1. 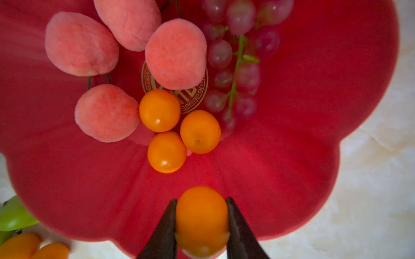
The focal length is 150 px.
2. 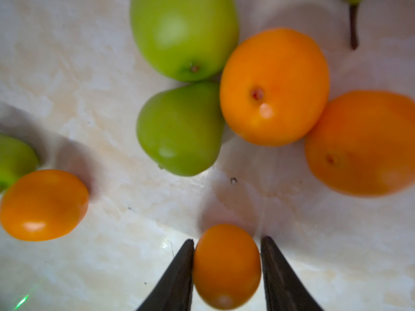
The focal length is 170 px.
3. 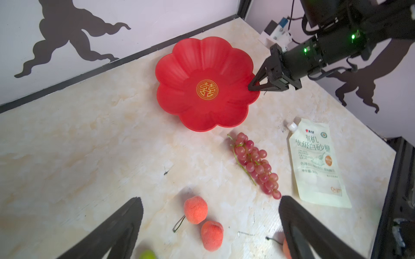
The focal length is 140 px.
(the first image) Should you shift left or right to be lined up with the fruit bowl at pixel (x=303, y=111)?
Right.

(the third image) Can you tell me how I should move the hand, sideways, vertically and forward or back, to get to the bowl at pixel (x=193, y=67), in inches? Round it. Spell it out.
Left two inches, then up one inch, then forward fifteen inches.

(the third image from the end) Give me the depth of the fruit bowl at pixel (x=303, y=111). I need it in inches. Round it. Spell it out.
Four inches.

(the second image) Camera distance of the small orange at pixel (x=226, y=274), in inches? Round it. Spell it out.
Three inches.

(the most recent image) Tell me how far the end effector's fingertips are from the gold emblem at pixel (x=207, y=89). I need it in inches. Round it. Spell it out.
Thirteen inches.

